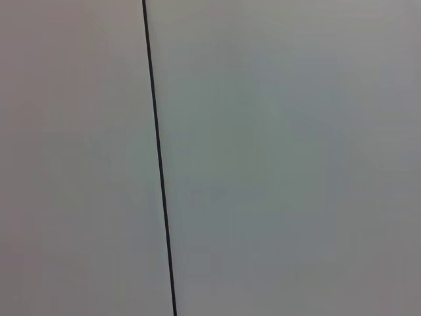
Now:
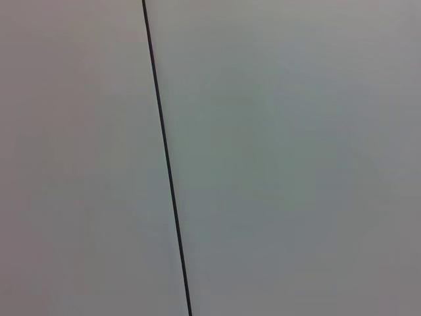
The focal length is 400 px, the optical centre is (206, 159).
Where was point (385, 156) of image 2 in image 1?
[369, 128]
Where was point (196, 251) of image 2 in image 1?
[179, 209]
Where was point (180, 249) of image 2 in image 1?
[164, 207]
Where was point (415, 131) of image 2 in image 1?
[401, 105]
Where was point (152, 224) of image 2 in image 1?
[138, 181]
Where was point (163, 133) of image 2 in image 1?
[153, 93]
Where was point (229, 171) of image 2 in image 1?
[216, 134]
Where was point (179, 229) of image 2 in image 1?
[164, 188]
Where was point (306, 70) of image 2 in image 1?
[299, 38]
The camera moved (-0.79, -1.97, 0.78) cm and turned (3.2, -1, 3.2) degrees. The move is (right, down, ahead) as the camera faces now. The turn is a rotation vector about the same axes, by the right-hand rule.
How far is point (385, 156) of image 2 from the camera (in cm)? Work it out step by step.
Same point in image 1: (369, 128)
Lens distortion: small
With the camera's turn undone = (369, 128) rotated by (-3.2, 1, -3.2) degrees = (375, 141)
Parallax in y = 141 - 156 = -15 px
Pixels from centre = 141 - 159 = -18 px
Depth = (focal length * move down - pixels from centre * move ahead) / parallax = (400 * (-1.97) - (-18) * 0.78) / (-15) = (-788 - (-14.04)) / (-15) = -773.96 / (-15) = 51.6 cm
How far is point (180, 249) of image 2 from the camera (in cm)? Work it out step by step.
Same point in image 1: (164, 207)
Lens distortion: small
With the camera's turn undone = (164, 207) rotated by (-3.2, 1, -3.2) degrees = (174, 232)
Parallax in y = 232 - 249 = -17 px
Pixels from centre = 232 - 159 = 73 px
Depth = (focal length * move down - pixels from centre * move ahead) / parallax = (400 * (-1.97) - 73 * 0.78) / (-17) = (-788 - 56.94) / (-17) = -844.94 / (-17) = 49.7 cm
